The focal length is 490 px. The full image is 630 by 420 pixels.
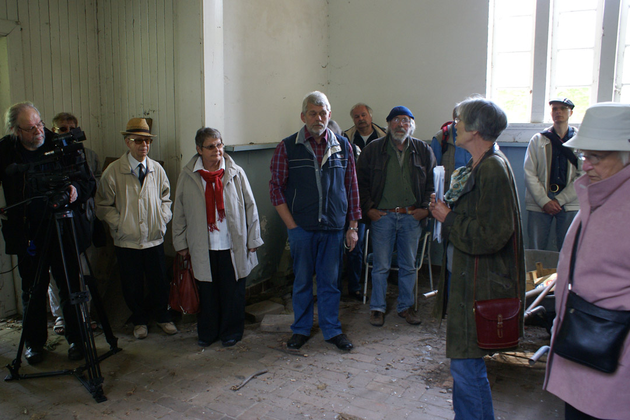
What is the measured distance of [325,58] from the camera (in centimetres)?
622

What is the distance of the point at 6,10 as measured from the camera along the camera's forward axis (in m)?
4.17

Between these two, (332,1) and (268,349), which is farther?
(332,1)

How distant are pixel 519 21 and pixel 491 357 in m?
3.69

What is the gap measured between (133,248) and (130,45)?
2.07 metres

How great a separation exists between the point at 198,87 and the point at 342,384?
2.80m

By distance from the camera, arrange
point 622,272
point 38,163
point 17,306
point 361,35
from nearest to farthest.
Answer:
point 622,272
point 38,163
point 17,306
point 361,35

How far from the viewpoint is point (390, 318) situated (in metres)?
4.55

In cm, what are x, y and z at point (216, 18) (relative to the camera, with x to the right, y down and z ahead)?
(-90, -173, 443)

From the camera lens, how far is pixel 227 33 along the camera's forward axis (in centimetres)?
464

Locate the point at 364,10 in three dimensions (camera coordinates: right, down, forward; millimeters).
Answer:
(599, -2423, 5938)

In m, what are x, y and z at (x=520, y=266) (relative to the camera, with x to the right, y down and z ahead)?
(0.97, 0.27, 2.30)

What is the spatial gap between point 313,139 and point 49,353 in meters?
2.67

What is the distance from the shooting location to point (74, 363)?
12.1ft

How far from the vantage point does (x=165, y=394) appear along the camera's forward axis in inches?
126

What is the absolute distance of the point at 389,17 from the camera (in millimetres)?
5793

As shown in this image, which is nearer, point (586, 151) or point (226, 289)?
point (586, 151)

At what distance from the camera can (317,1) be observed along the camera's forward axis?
234 inches

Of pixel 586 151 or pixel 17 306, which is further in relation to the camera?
pixel 17 306

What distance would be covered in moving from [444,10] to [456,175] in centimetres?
373

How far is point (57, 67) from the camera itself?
180 inches

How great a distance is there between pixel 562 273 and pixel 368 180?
269cm

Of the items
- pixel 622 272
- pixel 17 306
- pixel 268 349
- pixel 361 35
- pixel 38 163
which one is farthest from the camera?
pixel 361 35
